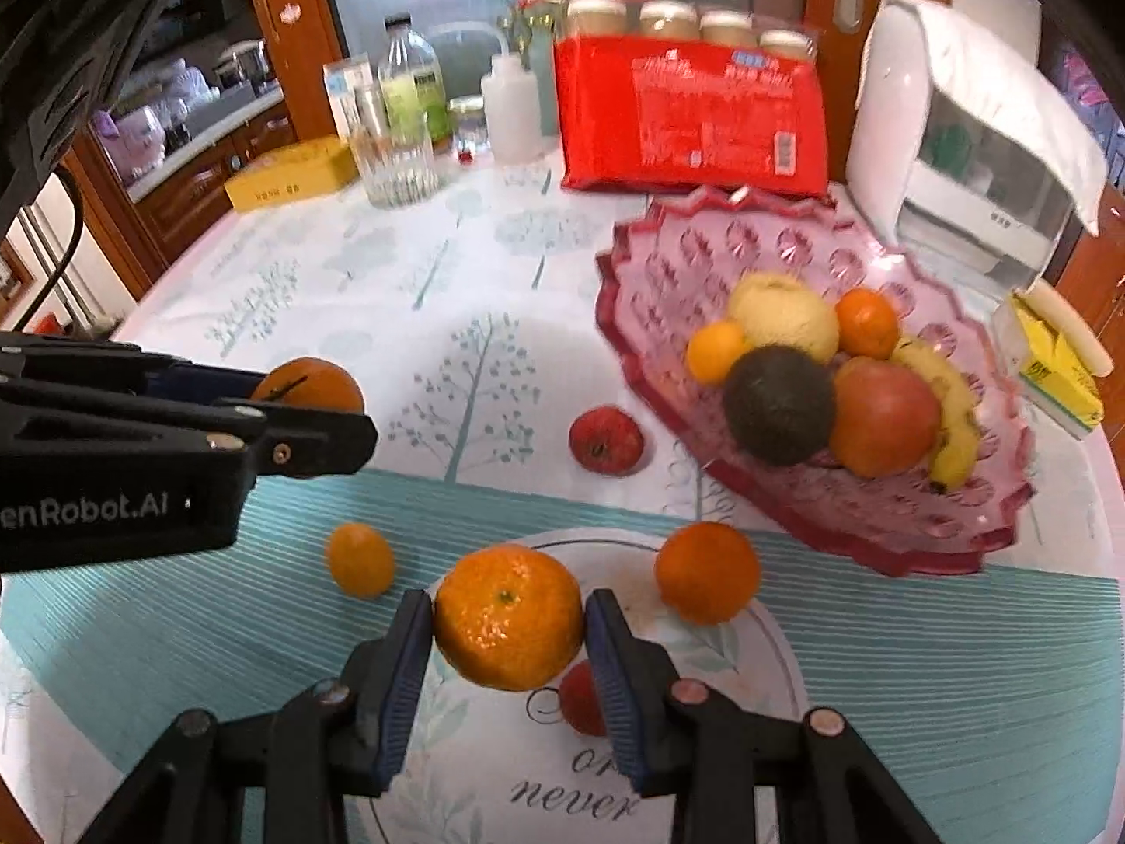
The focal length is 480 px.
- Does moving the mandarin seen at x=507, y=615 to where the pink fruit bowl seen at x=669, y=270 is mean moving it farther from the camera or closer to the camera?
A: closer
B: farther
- B
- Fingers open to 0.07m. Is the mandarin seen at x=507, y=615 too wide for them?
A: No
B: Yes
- A
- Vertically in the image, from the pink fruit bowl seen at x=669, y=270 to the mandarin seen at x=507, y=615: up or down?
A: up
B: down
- B
